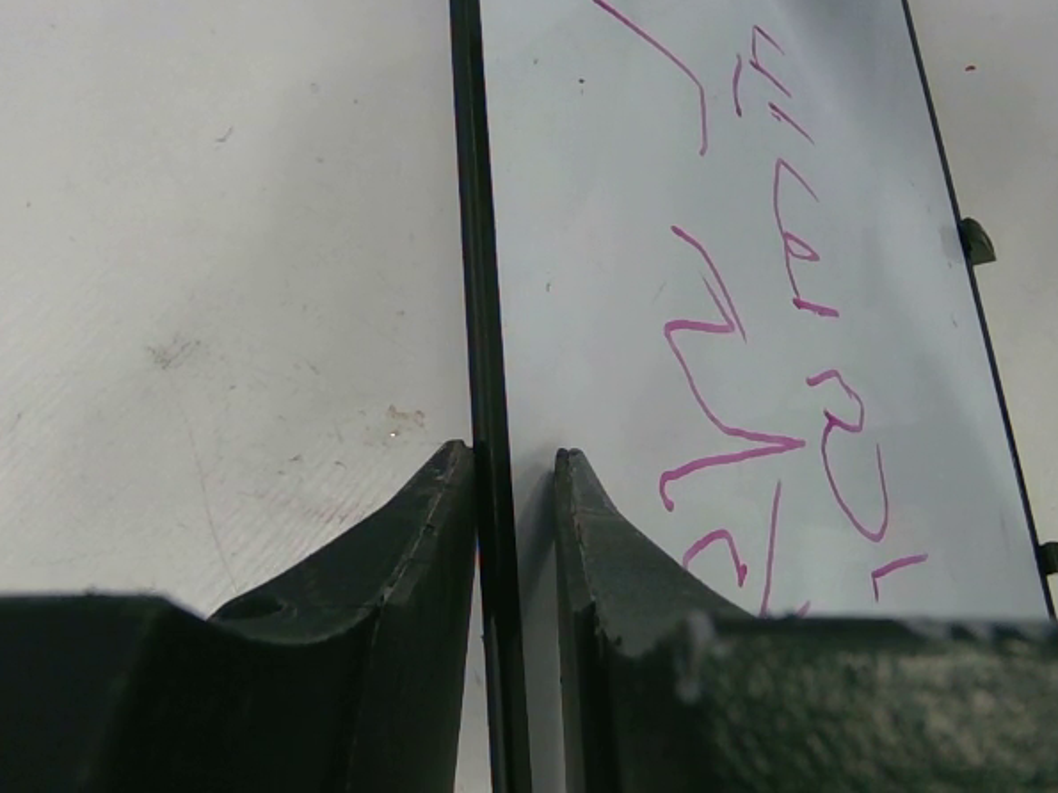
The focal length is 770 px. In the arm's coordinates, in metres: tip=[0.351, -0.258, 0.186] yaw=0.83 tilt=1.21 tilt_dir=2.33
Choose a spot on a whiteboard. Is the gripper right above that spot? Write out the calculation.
Whiteboard: pixel (745, 344)
Going straight down, the gripper lands at: (513, 463)
Offset right in the image ≈ 0.067 m
Offset up in the image ≈ 0.042 m
Image right, in the arm's axes = (cos(yaw), sin(yaw)) = (cos(0.83), sin(0.83)) = (0.675, 0.738)
Image up, in the arm's axes = (-sin(yaw), cos(yaw)) = (-0.738, 0.675)
Move = offset right × image right + offset up × image up = 0.067 × (0.675, 0.738) + 0.042 × (-0.738, 0.675) = (0.014, 0.078) m
Goal = tip + move = (0.351, -0.258) + (0.014, 0.078) = (0.365, -0.180) m
Length of the move = √(0.014² + 0.078²) = 0.079 m
Lined up (within 0.02 m)? 0.079 ≥ 0.02, so no
